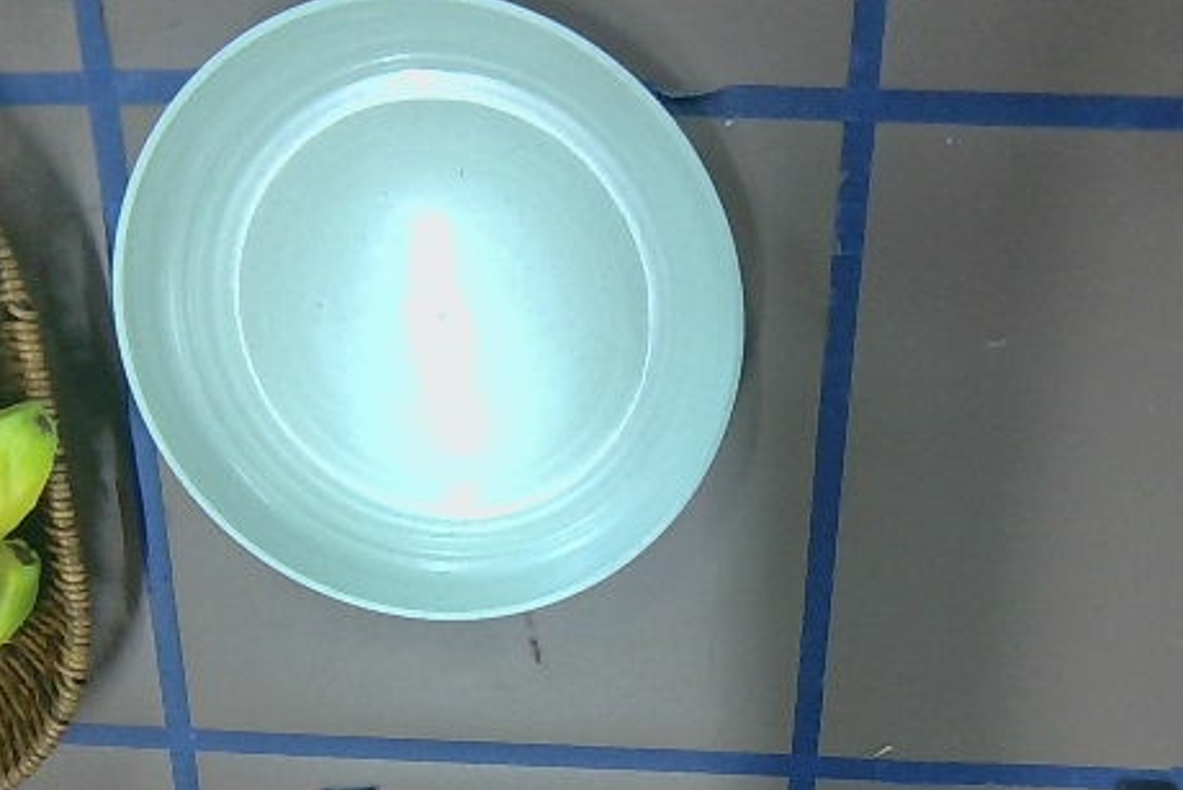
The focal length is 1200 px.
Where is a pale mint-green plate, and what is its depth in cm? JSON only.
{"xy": [433, 292], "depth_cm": 38.8}
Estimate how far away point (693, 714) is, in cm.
44.8
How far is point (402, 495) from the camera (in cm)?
41.0
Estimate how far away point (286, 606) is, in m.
0.438
